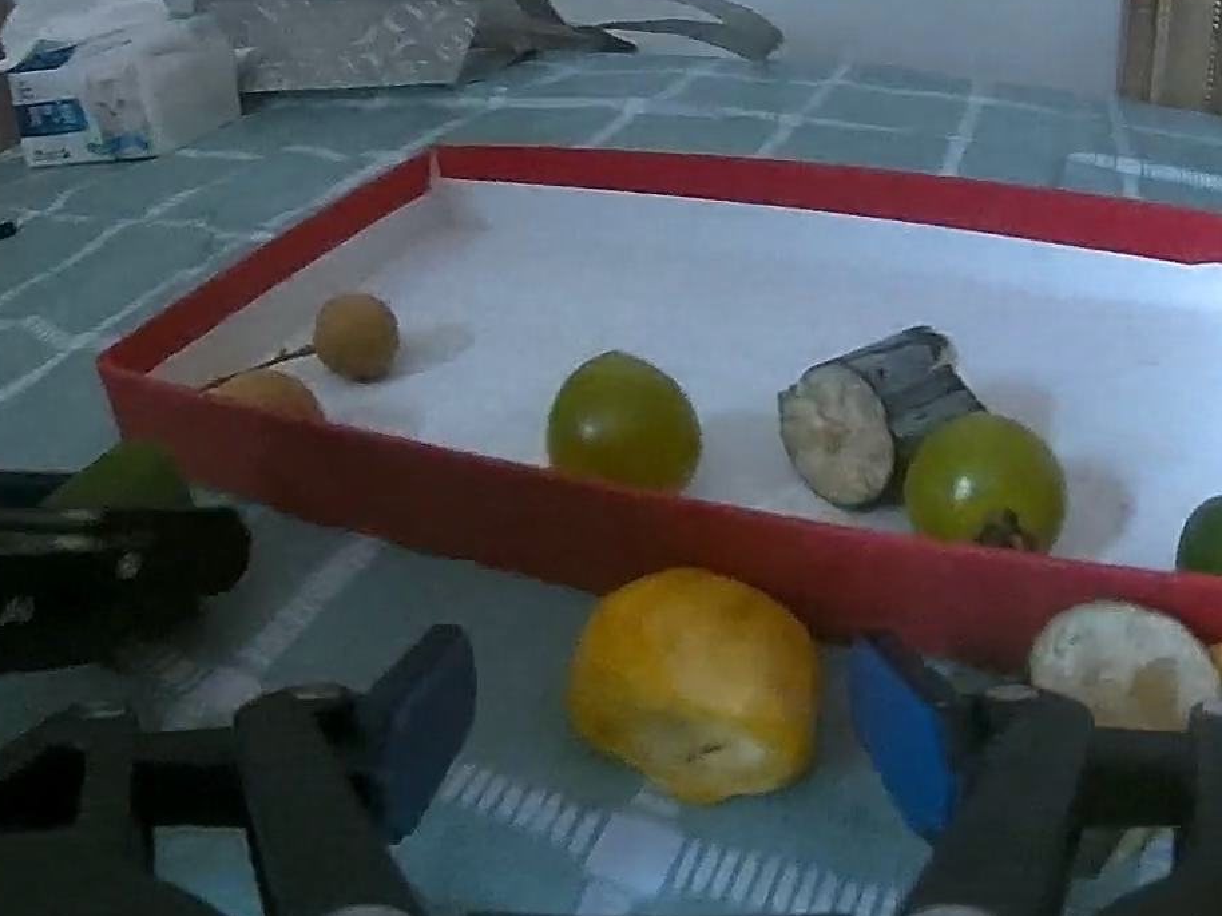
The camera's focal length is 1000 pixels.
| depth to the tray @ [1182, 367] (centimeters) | 27 |
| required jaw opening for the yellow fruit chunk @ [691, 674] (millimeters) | 43 |
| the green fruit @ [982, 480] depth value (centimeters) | 19 |
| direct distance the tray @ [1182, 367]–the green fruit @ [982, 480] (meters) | 0.13 |
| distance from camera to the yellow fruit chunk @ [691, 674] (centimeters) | 15 |
